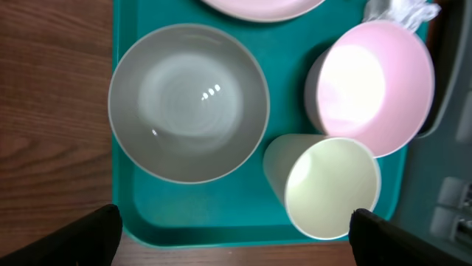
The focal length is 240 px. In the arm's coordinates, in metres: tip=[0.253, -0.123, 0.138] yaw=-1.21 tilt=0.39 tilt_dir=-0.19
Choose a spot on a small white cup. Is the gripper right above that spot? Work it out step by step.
Small white cup: pixel (321, 171)
Where the gripper would land: (205, 152)
Gap right in the image ≈ 0.111 m
Gap up in the image ≈ -0.020 m
Image right, in the arm's axes = (cos(yaw), sin(yaw)) = (cos(-1.21), sin(-1.21)) = (0.353, -0.936)
Image up, in the arm's axes = (-sin(yaw), cos(yaw)) = (0.936, 0.353)
Move = gap right × image right + gap up × image up = 0.111 × (0.353, -0.936) + (-0.020) × (0.936, 0.353) = (0.020, -0.111) m
New position = tip + move = (0.253, -0.123) + (0.020, -0.111) = (0.273, -0.234) m
Length of the move = √(0.020² + (-0.111)²) = 0.113 m
Lined up (within 0.02 m)? 0.113 ≥ 0.02, so no
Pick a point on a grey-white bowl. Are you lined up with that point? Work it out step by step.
Grey-white bowl: pixel (189, 92)
Where the gripper would land: (205, 152)
Gap right in the image ≈ -0.015 m
Gap up in the image ≈ 0.055 m
Image right, in the arm's axes = (cos(yaw), sin(yaw)) = (cos(-1.21), sin(-1.21)) = (0.353, -0.936)
Image up, in the arm's axes = (-sin(yaw), cos(yaw)) = (0.936, 0.353)
Move = gap right × image right + gap up × image up = -0.015 × (0.353, -0.936) + 0.055 × (0.936, 0.353) = (0.046, 0.033) m
New position = tip + move = (0.253, -0.123) + (0.046, 0.033) = (0.299, -0.090) m
Length of the move = √(0.046² + 0.033²) = 0.057 m
Lined up (within 0.02 m)? 0.057 ≥ 0.02, so no
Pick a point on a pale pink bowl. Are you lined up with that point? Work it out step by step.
Pale pink bowl: pixel (369, 85)
Where the gripper would land: (205, 152)
Gap right in the image ≈ 0.176 m
Gap up in the image ≈ 0.066 m
Image right, in the arm's axes = (cos(yaw), sin(yaw)) = (cos(-1.21), sin(-1.21)) = (0.353, -0.936)
Image up, in the arm's axes = (-sin(yaw), cos(yaw)) = (0.936, 0.353)
Move = gap right × image right + gap up × image up = 0.176 × (0.353, -0.936) + 0.066 × (0.936, 0.353) = (0.124, -0.141) m
New position = tip + move = (0.253, -0.123) + (0.124, -0.141) = (0.377, -0.264) m
Length of the move = √(0.124² + (-0.141)²) = 0.188 m
Lined up (within 0.02 m)? 0.188 ≥ 0.02, so no
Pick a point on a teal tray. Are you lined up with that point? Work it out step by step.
Teal tray: pixel (225, 213)
Where the gripper would land: (205, 152)
Gap right in the image ≈ 0.020 m
Gap up in the image ≈ -0.068 m
Image right, in the arm's axes = (cos(yaw), sin(yaw)) = (cos(-1.21), sin(-1.21)) = (0.353, -0.936)
Image up, in the arm's axes = (-sin(yaw), cos(yaw)) = (0.936, 0.353)
Move = gap right × image right + gap up × image up = 0.020 × (0.353, -0.936) + (-0.068) × (0.936, 0.353) = (-0.057, -0.043) m
New position = tip + move = (0.253, -0.123) + (-0.057, -0.043) = (0.196, -0.166) m
Length of the move = √((-0.057)² + (-0.043)²) = 0.071 m
Lined up (within 0.02 m)? 0.071 ≥ 0.02, so no
